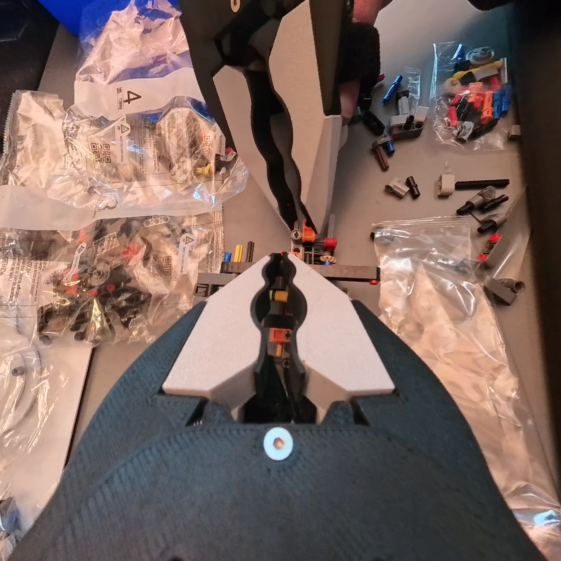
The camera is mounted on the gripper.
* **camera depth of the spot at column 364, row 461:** 2 in
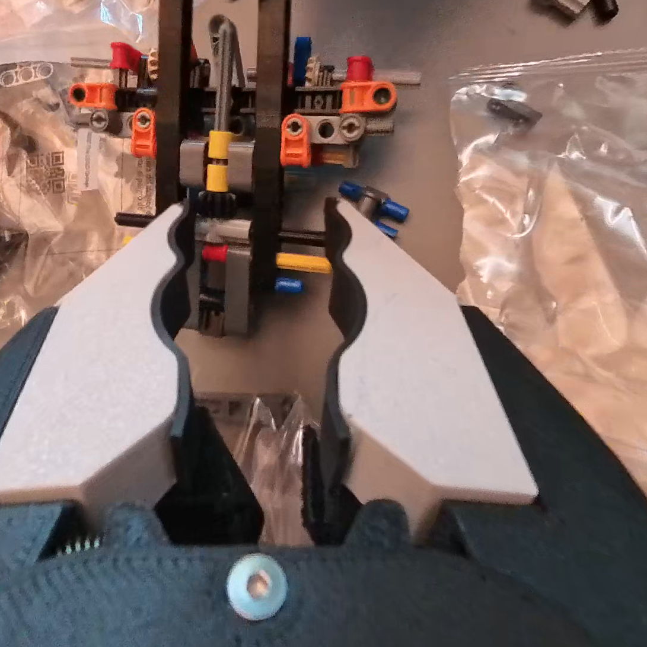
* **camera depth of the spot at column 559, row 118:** 6 in
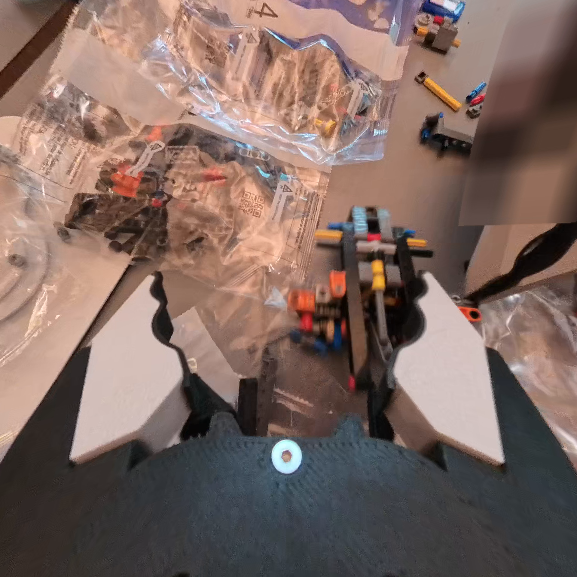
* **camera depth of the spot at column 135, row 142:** 7 in
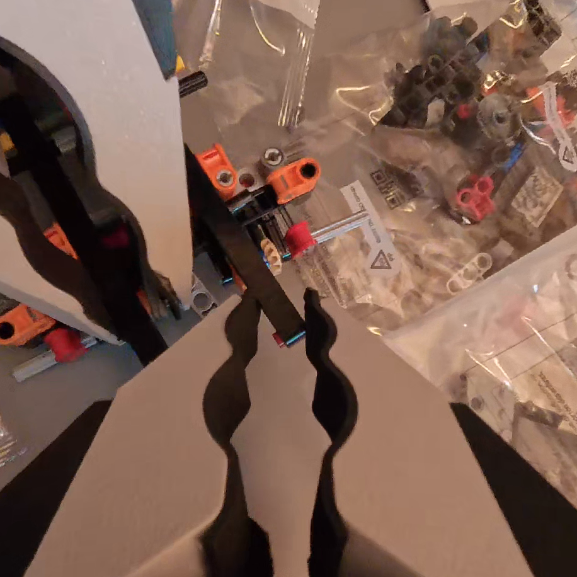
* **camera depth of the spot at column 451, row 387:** 7 in
